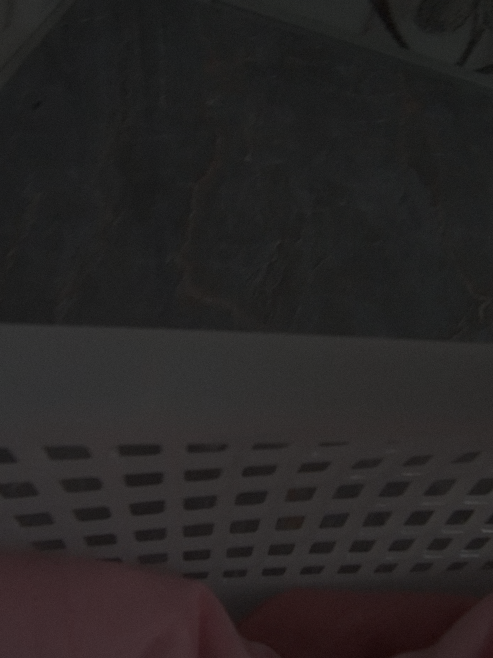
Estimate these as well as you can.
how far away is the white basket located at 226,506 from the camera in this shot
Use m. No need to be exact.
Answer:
~0.11 meters
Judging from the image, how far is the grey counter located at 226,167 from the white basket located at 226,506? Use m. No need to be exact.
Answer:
~0.17 meters
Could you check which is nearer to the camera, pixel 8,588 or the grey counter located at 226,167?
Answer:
pixel 8,588
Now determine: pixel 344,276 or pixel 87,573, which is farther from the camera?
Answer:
pixel 344,276
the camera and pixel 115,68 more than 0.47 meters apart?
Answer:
no
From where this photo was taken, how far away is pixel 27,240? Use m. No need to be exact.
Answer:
~0.20 meters
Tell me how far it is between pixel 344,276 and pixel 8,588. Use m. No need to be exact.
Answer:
~0.16 meters
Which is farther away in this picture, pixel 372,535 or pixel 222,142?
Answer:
pixel 222,142
